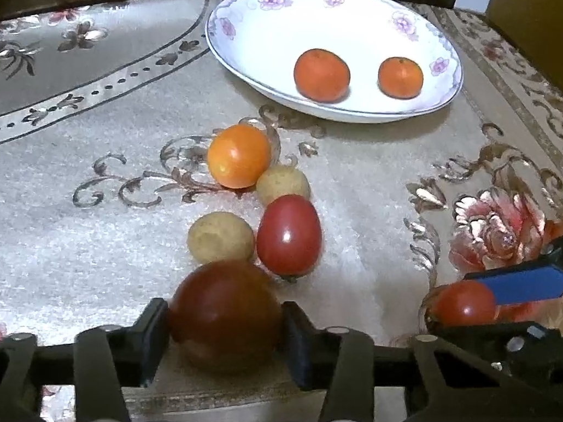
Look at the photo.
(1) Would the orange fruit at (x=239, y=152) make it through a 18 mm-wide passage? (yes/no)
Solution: no
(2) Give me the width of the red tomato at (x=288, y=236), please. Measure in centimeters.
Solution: 2.7 cm
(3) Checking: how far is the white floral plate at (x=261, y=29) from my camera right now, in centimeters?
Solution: 29.0 cm
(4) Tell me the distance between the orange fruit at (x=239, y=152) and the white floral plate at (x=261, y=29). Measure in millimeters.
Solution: 150 mm
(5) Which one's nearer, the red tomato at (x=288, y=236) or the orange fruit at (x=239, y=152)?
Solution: the red tomato
